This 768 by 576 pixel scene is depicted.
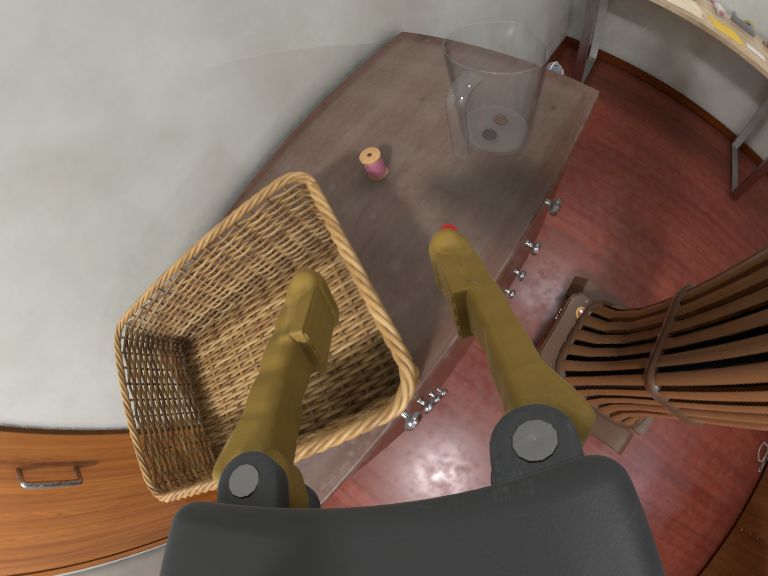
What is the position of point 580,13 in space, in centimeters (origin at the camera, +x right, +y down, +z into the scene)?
(124.2, -173.5, 112.3)

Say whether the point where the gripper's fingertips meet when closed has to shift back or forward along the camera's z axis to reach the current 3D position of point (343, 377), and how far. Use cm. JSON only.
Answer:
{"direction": "forward", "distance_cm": 20.7}

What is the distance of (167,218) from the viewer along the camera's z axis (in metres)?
0.40

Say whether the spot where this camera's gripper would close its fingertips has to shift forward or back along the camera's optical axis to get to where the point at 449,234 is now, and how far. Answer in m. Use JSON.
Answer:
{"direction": "back", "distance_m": 0.018}

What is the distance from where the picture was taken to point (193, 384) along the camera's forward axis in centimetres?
39.5

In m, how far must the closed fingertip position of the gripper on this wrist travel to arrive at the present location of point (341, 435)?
0.13

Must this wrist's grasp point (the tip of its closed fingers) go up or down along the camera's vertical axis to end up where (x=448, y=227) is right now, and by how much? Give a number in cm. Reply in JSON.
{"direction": "up", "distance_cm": 6.8}

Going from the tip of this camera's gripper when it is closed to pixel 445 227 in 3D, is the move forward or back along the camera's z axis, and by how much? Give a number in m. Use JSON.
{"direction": "forward", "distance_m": 0.225}

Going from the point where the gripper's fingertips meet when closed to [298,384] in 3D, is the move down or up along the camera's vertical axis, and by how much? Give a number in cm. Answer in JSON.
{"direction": "down", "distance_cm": 3.7}

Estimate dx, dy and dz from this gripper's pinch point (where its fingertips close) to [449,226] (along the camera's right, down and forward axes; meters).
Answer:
(0.079, -0.069, 0.224)

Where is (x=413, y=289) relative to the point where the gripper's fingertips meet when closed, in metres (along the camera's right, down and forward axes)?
(0.035, 0.006, 0.218)

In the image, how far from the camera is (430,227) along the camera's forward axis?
1.207 ft

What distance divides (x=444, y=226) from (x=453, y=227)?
0.036 feet

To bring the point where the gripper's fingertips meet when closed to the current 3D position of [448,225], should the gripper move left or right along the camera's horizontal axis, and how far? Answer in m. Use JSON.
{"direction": "right", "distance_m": 0.078}

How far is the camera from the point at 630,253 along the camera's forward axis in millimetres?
1051

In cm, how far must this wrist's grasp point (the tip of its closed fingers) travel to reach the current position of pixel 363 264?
24.5

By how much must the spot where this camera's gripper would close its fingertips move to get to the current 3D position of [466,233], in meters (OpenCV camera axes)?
(0.099, -0.060, 0.218)

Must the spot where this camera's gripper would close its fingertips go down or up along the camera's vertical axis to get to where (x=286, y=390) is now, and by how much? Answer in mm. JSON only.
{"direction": "down", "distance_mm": 36}
